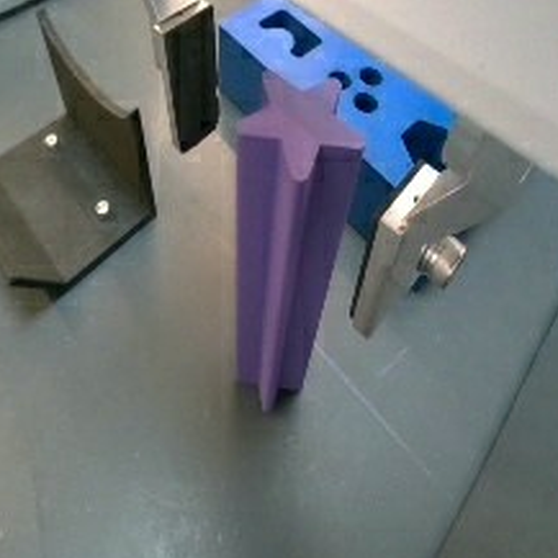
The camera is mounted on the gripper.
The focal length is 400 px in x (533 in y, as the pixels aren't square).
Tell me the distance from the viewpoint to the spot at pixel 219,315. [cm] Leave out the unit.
27.4
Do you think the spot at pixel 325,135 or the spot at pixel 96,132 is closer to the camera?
spot at pixel 325,135
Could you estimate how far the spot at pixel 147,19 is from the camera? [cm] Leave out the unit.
42.1
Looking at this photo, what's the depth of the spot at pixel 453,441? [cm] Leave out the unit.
25.1
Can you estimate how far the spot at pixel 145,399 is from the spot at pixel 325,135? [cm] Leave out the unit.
17.2
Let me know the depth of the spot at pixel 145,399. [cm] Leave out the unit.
24.2
